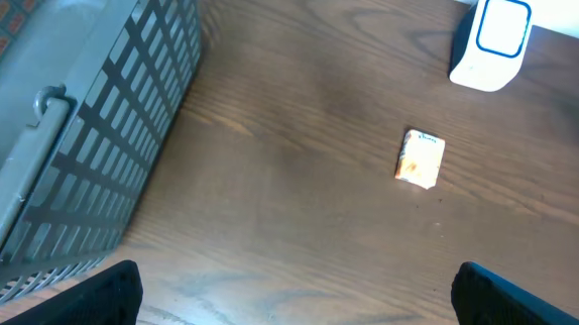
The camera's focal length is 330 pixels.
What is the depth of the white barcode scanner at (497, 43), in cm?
48.1
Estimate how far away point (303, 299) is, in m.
0.429
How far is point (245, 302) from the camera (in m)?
0.422
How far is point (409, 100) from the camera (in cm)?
52.1
